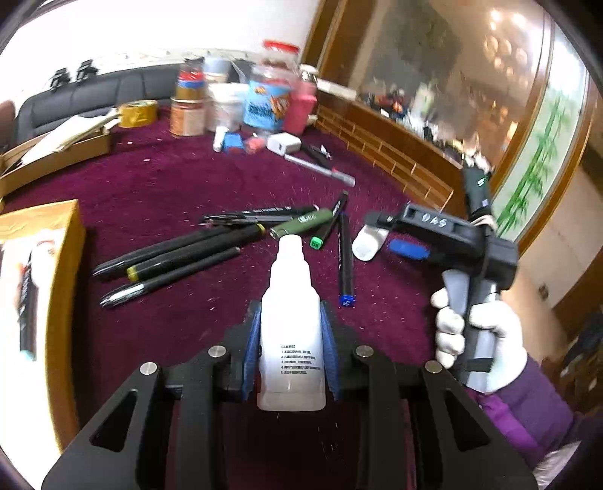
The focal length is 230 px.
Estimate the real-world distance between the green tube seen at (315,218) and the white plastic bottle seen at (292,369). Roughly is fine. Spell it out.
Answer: twenty centimetres
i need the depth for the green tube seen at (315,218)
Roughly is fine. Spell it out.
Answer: twenty-seven centimetres
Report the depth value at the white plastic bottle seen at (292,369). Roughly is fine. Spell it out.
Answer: nine centimetres
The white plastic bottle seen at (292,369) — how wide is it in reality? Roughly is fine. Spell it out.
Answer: three centimetres
